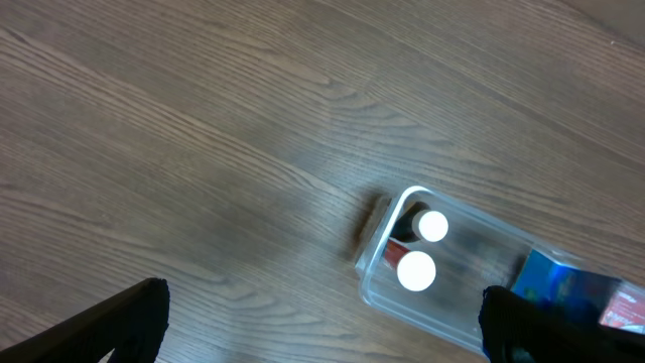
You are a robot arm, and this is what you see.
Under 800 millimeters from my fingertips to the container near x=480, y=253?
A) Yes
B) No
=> A
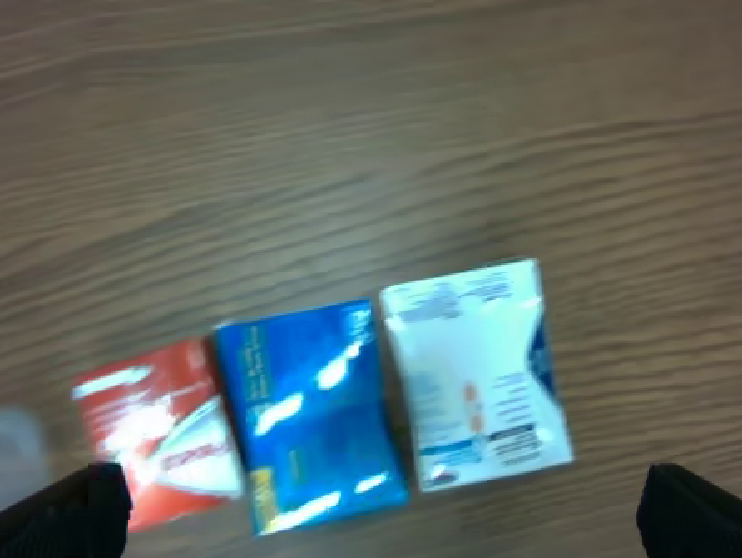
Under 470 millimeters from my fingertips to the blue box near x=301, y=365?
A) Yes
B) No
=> A
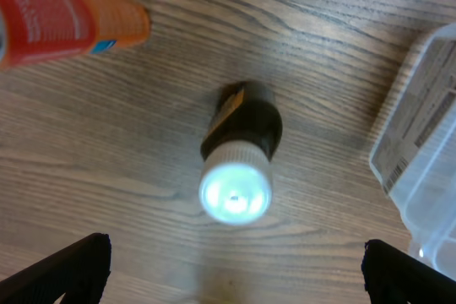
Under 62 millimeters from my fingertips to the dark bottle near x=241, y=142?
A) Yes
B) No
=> A
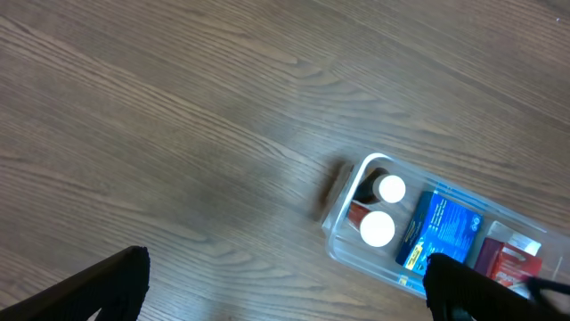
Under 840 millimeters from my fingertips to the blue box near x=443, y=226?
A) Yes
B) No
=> A
